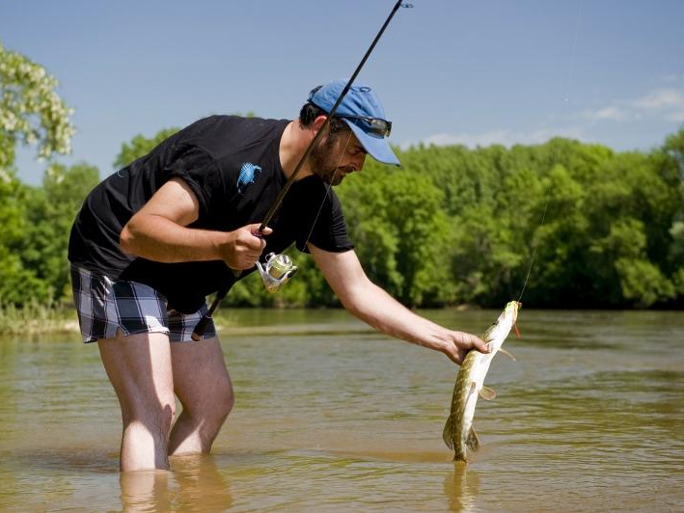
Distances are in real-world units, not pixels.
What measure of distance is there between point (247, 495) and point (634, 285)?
5813cm

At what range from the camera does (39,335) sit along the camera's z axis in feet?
77.6

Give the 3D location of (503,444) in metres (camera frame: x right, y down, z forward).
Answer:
(0.96, 1.11, 6.04)

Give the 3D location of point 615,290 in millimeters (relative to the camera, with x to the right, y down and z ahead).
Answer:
(16810, 2101, 62579)

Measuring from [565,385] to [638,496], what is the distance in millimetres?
6306

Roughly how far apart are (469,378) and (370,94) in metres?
1.36

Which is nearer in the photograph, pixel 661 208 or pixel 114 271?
pixel 114 271

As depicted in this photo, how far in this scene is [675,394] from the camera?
30.2 feet

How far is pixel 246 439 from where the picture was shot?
258 inches

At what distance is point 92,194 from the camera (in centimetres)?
450

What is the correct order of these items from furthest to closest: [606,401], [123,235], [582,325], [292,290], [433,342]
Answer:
[292,290], [582,325], [606,401], [433,342], [123,235]

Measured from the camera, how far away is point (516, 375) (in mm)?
11767

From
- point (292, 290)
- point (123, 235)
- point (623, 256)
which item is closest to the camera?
point (123, 235)

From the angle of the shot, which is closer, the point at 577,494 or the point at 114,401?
the point at 577,494

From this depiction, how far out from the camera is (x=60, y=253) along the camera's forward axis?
72952mm

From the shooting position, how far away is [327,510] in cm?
396

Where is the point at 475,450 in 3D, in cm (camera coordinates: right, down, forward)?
(69, 101, 527)

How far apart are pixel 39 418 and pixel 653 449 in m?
4.49

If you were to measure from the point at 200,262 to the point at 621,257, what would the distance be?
60.8m

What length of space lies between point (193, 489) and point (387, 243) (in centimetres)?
7305

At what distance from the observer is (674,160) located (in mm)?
61304

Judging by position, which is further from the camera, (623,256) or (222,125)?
(623,256)

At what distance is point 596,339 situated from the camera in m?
21.4
